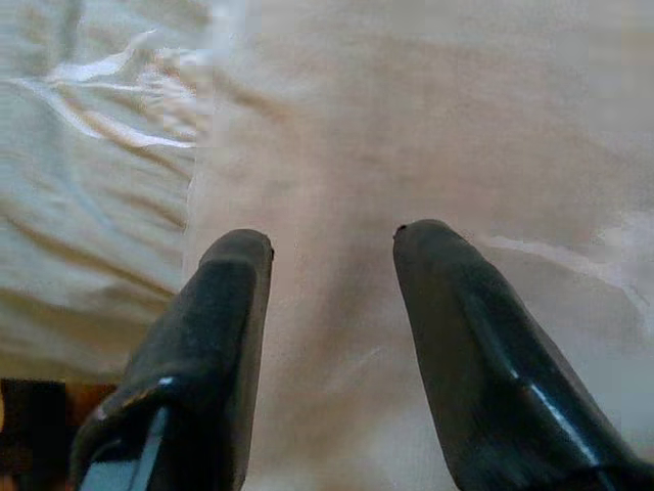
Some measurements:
Operator: i need the depth for point (x=28, y=35)
[millimetres]
Robot: About 274 millimetres.
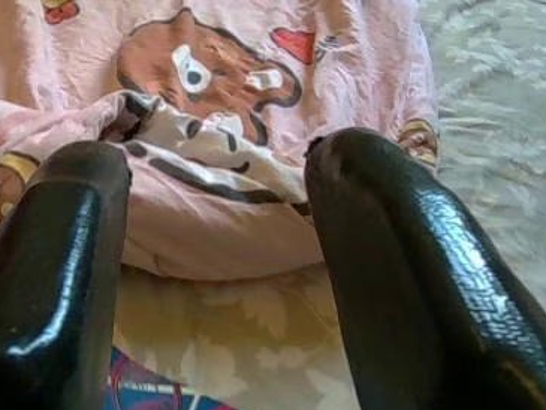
Operator: i need the depth for point (x=147, y=385)
[millimetres]
Robot: About 379 millimetres.
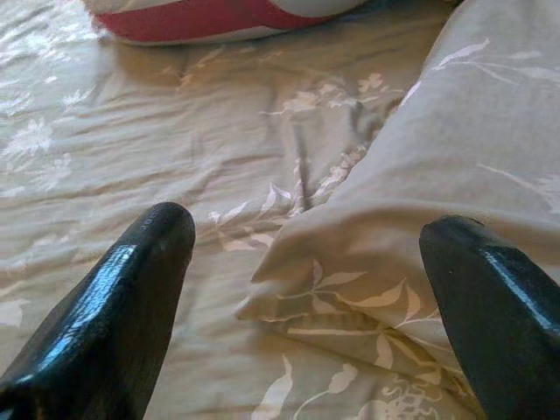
Operator: i need the depth for point (x=407, y=152)
[millimetres]
Robot: About 323 millimetres.
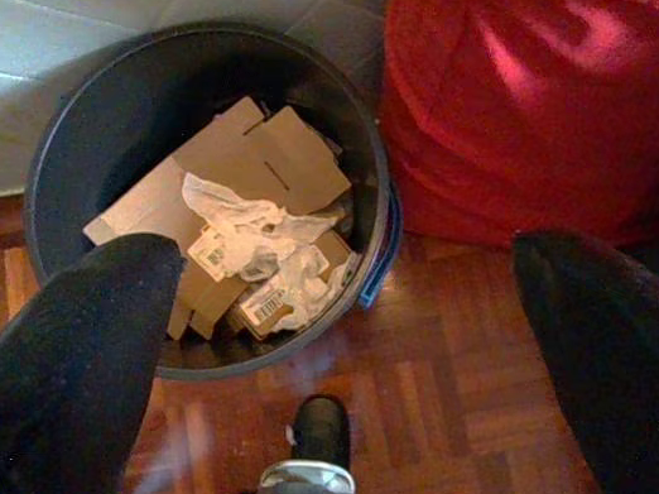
Operator: i need the depth for point (x=87, y=128)
[millimetres]
Robot: About 460 millimetres.
